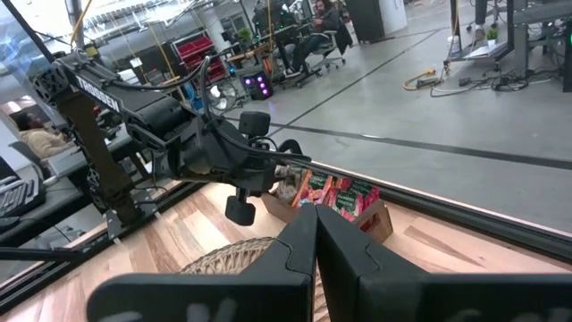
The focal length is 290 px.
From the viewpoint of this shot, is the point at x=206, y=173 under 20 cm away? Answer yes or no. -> no
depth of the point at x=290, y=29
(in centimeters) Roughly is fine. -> 463 cm
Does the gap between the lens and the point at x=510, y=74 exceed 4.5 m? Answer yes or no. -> no
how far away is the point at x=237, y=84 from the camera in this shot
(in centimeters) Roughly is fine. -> 507 cm
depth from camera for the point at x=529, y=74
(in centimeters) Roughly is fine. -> 236 cm
